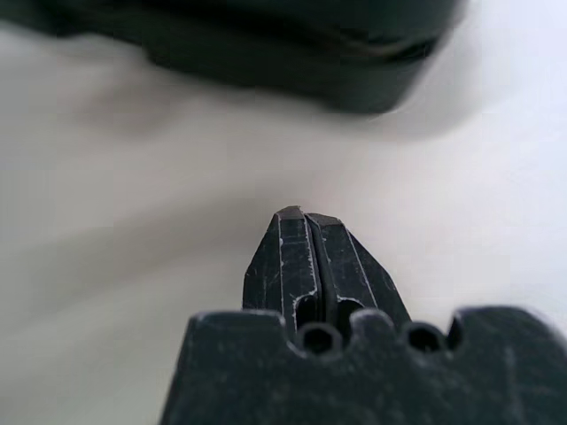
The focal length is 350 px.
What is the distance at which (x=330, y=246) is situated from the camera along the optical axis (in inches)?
2.96

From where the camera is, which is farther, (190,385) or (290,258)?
(290,258)

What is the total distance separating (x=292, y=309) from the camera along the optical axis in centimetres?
6.1

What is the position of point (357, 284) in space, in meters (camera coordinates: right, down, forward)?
(0.015, 0.014, 0.067)

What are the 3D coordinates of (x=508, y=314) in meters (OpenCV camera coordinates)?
(0.041, 0.019, 0.062)

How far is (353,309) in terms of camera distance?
64 millimetres

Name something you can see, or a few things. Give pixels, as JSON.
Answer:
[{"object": "case", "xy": [266, 44]}]

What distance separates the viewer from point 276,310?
0.061 meters

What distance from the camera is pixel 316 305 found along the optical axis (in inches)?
2.56

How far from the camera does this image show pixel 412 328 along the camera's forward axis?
0.062 metres

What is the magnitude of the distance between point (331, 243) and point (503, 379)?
0.038m

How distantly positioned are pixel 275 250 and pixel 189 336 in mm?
26

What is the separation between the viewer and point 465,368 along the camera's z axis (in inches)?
2.04

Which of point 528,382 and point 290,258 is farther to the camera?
point 290,258

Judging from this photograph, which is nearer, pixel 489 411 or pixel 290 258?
pixel 489 411

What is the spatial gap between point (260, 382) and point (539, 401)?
38mm

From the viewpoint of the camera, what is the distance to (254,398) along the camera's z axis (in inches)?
1.89
